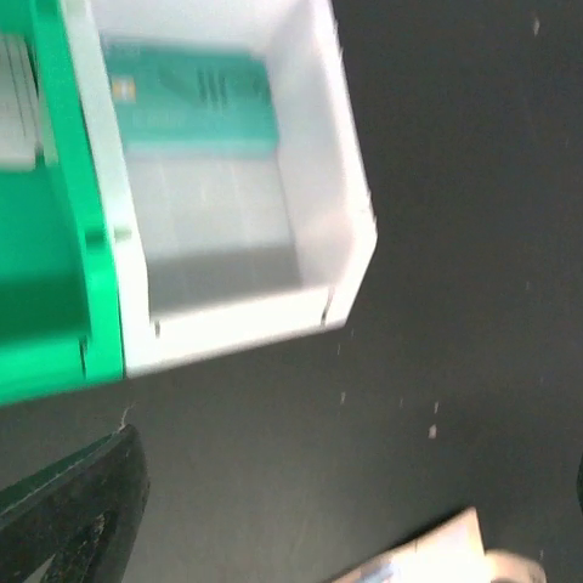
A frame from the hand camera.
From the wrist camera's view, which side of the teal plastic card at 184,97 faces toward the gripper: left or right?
right
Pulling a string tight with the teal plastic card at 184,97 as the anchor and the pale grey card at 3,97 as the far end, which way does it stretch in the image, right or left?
left
